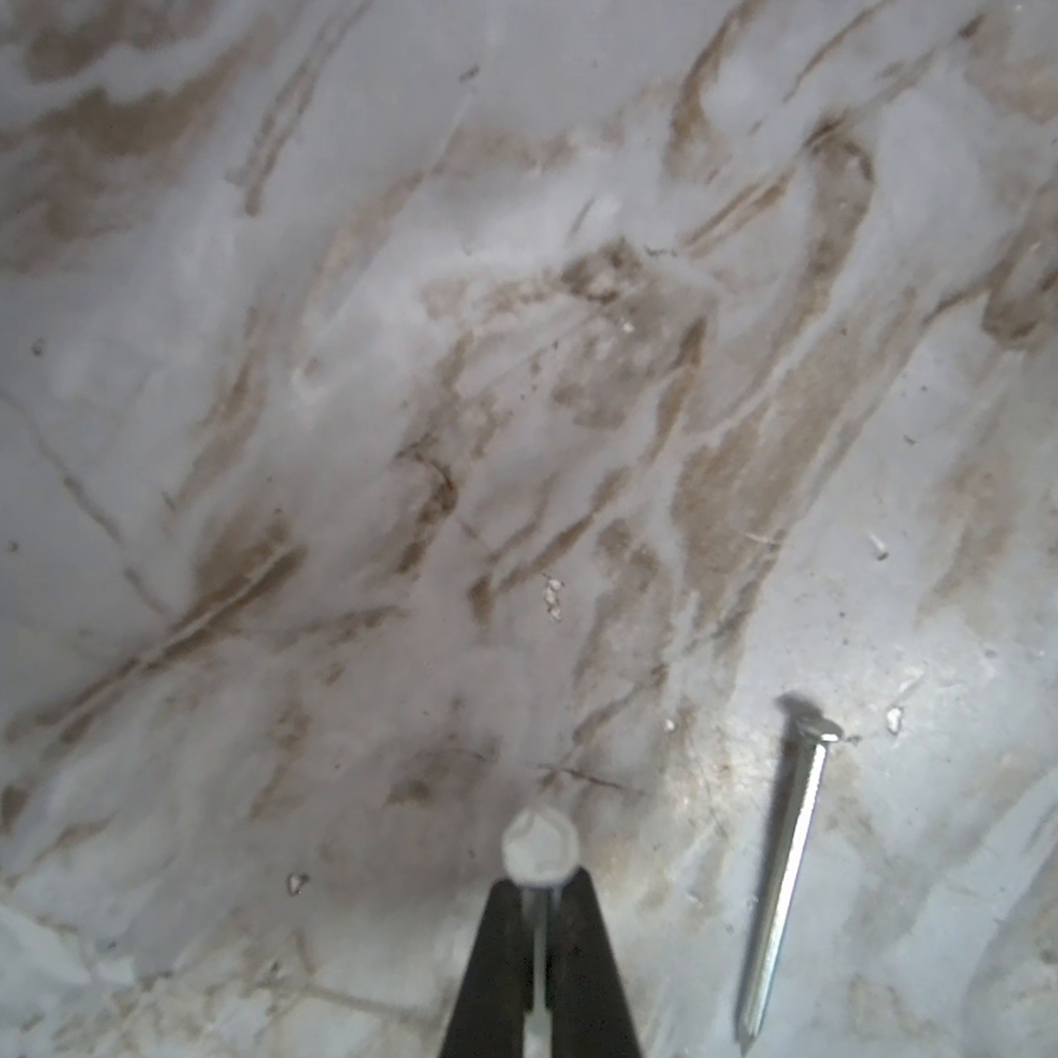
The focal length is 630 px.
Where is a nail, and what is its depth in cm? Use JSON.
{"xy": [817, 729], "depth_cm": 10.0}
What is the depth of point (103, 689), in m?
0.102
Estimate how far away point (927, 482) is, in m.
0.096
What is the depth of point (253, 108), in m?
0.088
